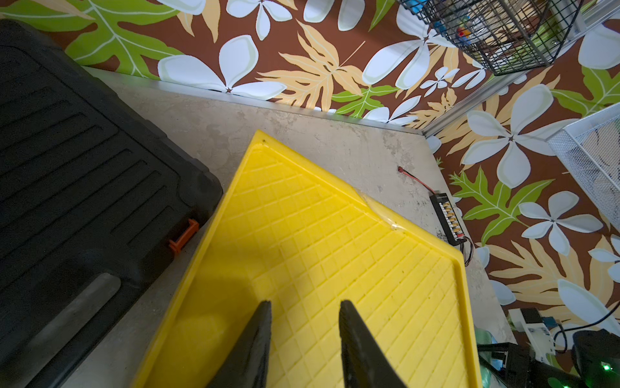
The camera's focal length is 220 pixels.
Input: Please identify which of the point at 148,170 and the point at 118,18 is nearest the camera. Answer in a sentence.
Output: The point at 148,170 is nearer.
Input: Length of the straight line joining the point at 148,170 and the point at 384,289, in millimeters? Tell me briefly.
Output: Somewhere around 244 mm.
Input: the depth at the point at 384,289, in millimeters? Tell me briefly.
Output: About 136 mm.
Input: distance between the point at 74,248 and the point at 118,18, in millimeters? Tell me briefly.
Output: 286 mm or so.
Input: Are the camera and the point at 457,129 more than 2000 mm apart?
Output: no
Input: What's the depth of the point at 145,359 in this frame, in millimeters? Tell me briefly.
Output: Somewhere near 77 mm.
